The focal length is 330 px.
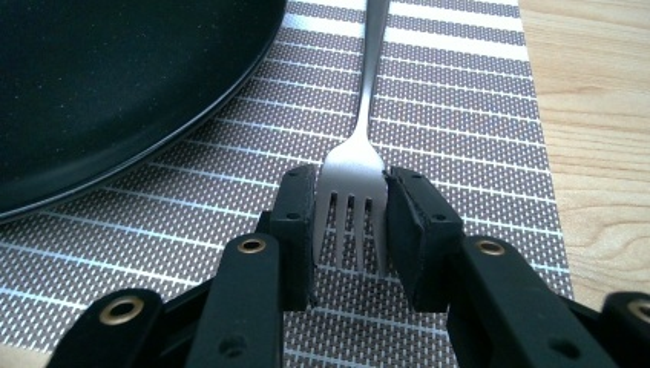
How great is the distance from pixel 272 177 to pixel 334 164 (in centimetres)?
2.9

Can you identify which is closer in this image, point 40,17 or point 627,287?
point 627,287

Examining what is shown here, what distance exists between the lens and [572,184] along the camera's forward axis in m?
0.123

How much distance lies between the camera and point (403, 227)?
83mm

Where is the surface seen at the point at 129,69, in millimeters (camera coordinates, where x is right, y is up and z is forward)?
(-79, 47, 134)

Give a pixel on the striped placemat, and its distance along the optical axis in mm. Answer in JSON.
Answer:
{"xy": [476, 98], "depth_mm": 143}

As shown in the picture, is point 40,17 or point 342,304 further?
point 40,17

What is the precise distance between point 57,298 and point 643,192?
0.202 metres

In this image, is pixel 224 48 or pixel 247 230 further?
pixel 224 48

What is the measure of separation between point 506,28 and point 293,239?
0.545 ft

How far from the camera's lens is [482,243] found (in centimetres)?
7.1

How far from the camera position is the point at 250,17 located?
13.7 centimetres

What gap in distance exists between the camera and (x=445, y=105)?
141mm

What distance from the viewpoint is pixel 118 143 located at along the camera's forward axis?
0.105 meters

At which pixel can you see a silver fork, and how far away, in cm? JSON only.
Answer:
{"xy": [361, 164], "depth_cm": 10.3}

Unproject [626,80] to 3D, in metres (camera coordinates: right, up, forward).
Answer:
(0.140, 0.048, 0.153)

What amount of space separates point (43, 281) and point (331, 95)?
0.118 metres

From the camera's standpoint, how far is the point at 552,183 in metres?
0.123

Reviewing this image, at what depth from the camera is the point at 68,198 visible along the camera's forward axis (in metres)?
0.086
